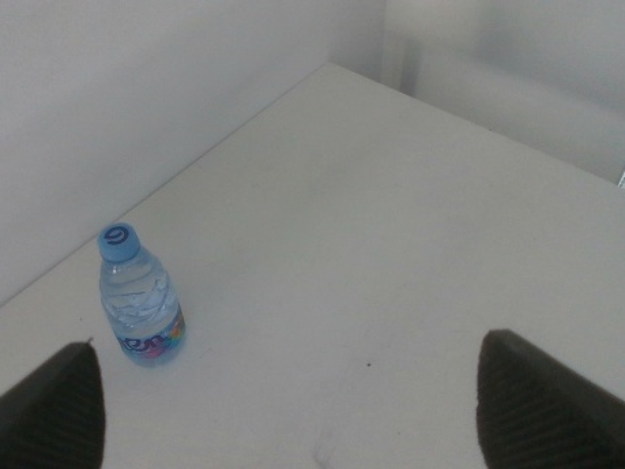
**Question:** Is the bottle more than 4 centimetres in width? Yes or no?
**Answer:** Yes.

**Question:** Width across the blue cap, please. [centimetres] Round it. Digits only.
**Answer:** 3

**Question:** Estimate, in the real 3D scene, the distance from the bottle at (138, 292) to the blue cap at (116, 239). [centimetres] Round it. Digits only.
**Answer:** 6

